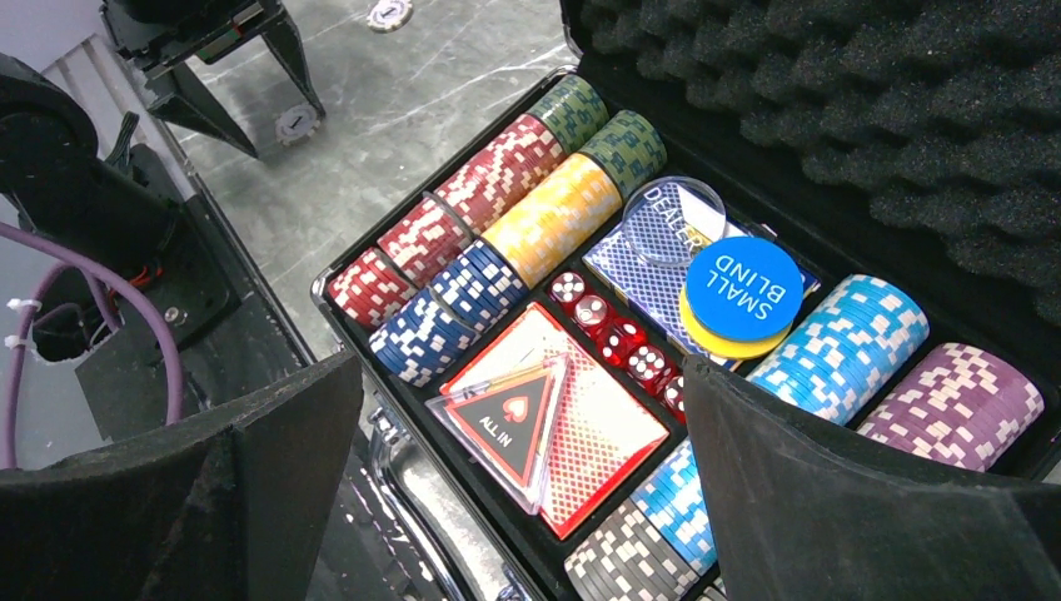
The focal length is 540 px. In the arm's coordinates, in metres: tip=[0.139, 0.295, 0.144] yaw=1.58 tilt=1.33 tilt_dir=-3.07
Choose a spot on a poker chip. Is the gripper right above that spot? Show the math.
Poker chip: at (952, 416)
Going straight down, the gripper lands at: (587, 441)
Gap right in the image ≈ 0.137 m
Gap up in the image ≈ -0.001 m
Image right, in the arm's axes = (cos(yaw), sin(yaw)) = (cos(1.58), sin(1.58)) = (-0.009, 1.000)
Image up, in the arm's axes = (-sin(yaw), cos(yaw)) = (-1.000, -0.009)
Move = gap right × image right + gap up × image up = 0.137 × (-0.009, 1.000) + (-0.001) × (-1.000, -0.009) = (0.000, 0.137) m
Target = tip + move = (0.139, 0.295) + (0.000, 0.137) = (0.139, 0.432) m
Length of the move = √(0.000² + 0.137²) = 0.137 m
Lined up (within 0.02 m)? 0.137 ≥ 0.02, so no
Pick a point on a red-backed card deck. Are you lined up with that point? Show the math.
Red-backed card deck: at (609, 432)
Going straight down, the gripper lands at: (587, 441)
Gap right in the image ≈ 0.010 m
Gap up in the image ≈ 0.004 m
Image right, in the arm's axes = (cos(yaw), sin(yaw)) = (cos(1.58), sin(1.58)) = (-0.009, 1.000)
Image up, in the arm's axes = (-sin(yaw), cos(yaw)) = (-1.000, -0.009)
Move = gap right × image right + gap up × image up = 0.010 × (-0.009, 1.000) + 0.004 × (-1.000, -0.009) = (-0.004, 0.010) m
Target = tip + move = (0.139, 0.295) + (-0.004, 0.010) = (0.135, 0.305) m
Length of the move = √((-0.004)² + 0.010²) = 0.011 m
Lined up (within 0.02 m)? 0.011 < 0.02, so yes
